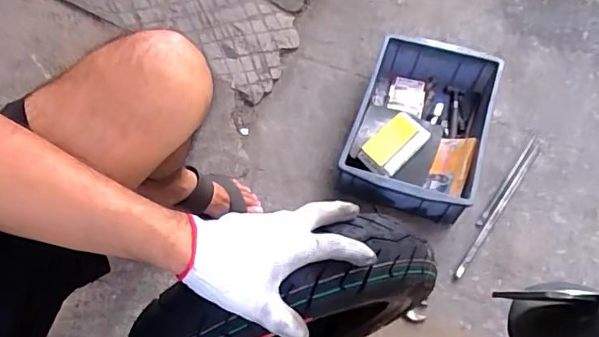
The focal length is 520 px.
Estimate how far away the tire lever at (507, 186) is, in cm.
98.7
